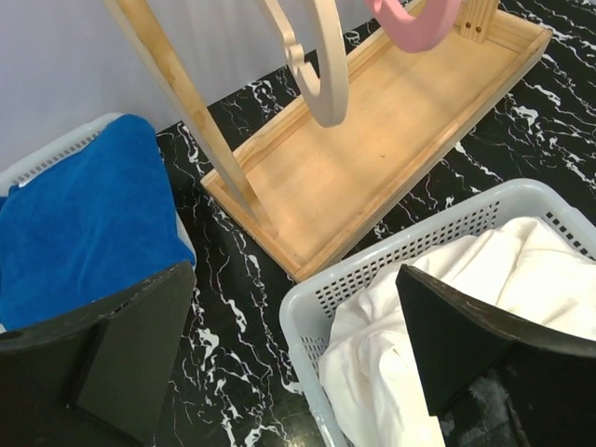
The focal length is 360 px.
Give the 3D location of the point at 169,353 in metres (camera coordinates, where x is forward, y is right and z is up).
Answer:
(0.125, -0.045, -0.044)

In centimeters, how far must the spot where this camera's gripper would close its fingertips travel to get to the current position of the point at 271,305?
38.2

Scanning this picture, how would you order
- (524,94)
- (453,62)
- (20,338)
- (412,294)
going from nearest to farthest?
(20,338), (412,294), (524,94), (453,62)

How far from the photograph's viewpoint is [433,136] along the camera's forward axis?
1.914 ft

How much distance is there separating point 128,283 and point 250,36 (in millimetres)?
466

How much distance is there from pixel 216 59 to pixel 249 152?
7.56 inches

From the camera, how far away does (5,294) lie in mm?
465

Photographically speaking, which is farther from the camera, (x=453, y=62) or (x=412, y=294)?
(x=453, y=62)

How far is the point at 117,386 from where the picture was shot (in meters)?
0.09

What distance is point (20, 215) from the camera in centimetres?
52.1

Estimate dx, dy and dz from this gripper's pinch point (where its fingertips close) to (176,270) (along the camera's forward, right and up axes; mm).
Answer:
(-18, -43, 3)

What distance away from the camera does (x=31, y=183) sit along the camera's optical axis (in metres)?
0.55

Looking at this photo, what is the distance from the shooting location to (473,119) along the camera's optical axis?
1.836 feet

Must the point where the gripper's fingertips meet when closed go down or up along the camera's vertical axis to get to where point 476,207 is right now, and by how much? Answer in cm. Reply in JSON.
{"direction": "up", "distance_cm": 4.2}

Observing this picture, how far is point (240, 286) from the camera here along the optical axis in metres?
0.54

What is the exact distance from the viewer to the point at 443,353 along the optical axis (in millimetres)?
106

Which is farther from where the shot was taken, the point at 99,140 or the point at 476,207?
the point at 99,140

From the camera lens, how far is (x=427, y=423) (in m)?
0.28

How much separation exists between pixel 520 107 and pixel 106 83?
66.8 centimetres

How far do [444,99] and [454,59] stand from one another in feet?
0.31

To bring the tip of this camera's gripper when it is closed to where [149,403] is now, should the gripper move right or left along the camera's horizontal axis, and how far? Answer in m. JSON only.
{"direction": "left", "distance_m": 0.043}

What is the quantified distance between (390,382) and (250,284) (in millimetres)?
290

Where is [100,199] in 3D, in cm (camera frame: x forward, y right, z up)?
(47.9, -26.5, 3.6)

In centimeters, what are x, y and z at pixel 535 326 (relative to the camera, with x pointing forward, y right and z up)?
(8.7, 5.7, -2.4)

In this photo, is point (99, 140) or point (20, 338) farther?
point (99, 140)

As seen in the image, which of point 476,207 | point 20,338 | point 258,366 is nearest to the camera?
point 20,338

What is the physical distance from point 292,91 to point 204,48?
0.17 metres
